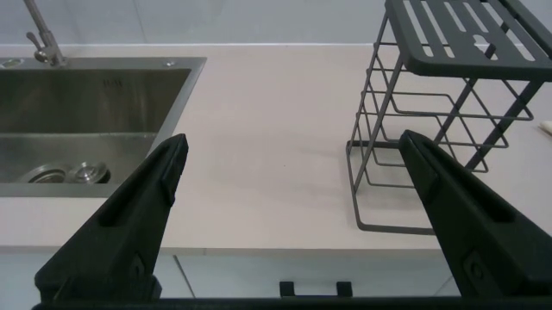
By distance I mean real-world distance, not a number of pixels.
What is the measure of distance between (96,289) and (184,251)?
0.874 ft

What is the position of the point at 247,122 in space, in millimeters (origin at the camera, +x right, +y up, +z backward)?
(-46, 62, -477)

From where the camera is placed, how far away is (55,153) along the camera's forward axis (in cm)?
66.2

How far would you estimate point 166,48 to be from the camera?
2.317 ft

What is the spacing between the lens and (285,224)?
334 millimetres

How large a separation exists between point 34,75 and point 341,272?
2.472 ft

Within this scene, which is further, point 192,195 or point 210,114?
point 210,114

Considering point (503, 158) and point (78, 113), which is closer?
point (503, 158)

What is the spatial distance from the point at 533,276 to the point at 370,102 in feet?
1.659

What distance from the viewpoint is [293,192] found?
369 millimetres

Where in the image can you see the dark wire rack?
(448, 112)

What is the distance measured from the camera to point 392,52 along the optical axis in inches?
27.57

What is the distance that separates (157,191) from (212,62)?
60.4cm

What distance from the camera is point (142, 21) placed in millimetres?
694

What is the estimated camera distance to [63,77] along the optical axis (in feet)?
2.065

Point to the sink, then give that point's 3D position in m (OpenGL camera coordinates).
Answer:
(86, 112), at (-0.453, 0.114, -0.675)

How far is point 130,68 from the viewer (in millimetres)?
623

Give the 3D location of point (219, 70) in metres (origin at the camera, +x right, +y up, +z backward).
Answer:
(-0.121, 0.196, -0.617)

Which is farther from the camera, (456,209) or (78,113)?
(78,113)
